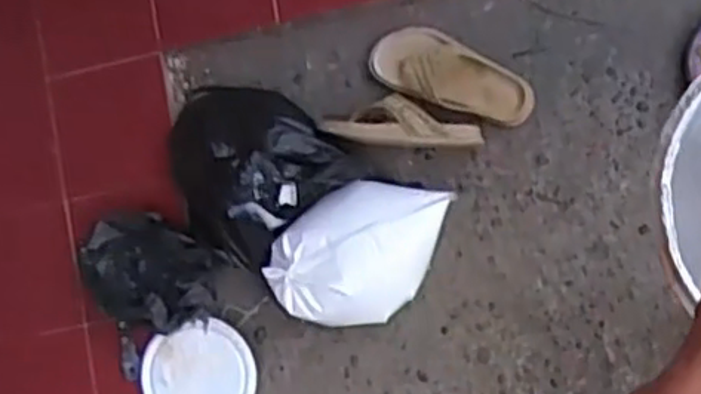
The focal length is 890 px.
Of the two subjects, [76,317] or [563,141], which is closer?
[563,141]

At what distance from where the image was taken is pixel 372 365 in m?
1.398

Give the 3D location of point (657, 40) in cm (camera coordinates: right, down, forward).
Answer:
(45.8, -23.6, 127.8)

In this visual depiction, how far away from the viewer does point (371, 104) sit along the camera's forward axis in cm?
140.5

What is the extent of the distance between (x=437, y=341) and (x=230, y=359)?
12.89 inches

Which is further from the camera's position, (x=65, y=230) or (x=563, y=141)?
(x=65, y=230)

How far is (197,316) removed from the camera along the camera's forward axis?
1.422 metres

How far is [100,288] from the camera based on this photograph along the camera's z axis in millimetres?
1506

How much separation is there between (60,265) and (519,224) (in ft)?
2.464

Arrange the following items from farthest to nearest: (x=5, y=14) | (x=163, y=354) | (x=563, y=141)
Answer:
(x=5, y=14)
(x=163, y=354)
(x=563, y=141)

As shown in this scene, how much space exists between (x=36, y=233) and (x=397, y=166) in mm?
608

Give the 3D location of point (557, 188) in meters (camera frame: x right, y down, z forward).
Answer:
(0.313, -0.013, 1.310)

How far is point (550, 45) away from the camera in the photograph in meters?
1.318

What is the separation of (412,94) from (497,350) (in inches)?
16.32

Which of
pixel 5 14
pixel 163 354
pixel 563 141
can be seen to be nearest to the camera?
pixel 563 141

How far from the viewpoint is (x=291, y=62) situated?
1455 millimetres

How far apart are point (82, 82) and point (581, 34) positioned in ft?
2.669

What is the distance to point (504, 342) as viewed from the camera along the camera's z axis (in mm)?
1333

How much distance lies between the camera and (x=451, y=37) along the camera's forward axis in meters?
1.355

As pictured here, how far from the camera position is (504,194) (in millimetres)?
1342

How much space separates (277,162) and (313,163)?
50 millimetres

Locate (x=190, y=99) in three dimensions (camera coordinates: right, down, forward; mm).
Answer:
(-251, -156, 1505)

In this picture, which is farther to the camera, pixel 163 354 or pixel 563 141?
pixel 163 354
